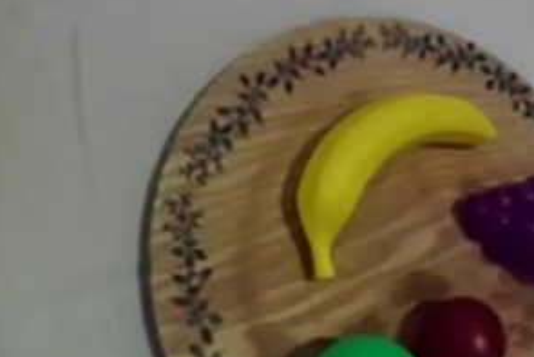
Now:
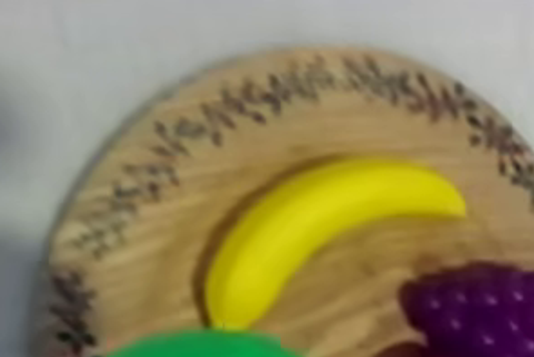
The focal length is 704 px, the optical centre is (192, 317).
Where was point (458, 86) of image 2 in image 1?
[470, 44]
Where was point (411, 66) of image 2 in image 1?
[432, 30]
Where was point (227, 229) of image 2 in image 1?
[305, 159]
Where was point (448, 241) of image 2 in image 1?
[484, 167]
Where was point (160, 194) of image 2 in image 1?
[248, 130]
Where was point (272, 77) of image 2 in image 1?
[327, 39]
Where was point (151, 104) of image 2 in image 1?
[234, 61]
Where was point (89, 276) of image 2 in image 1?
[196, 198]
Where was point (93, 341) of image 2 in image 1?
[202, 255]
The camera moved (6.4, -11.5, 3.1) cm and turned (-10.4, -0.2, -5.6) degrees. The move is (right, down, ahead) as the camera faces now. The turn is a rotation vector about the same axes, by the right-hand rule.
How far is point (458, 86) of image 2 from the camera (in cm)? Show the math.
Match in image 1: (470, 44)
Lens distortion: too large to triangulate
Estimated depth ≈ 36.6 cm
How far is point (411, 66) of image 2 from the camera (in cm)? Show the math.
Match in image 1: (432, 30)
Lens distortion: too large to triangulate
Estimated depth ≈ 35.8 cm
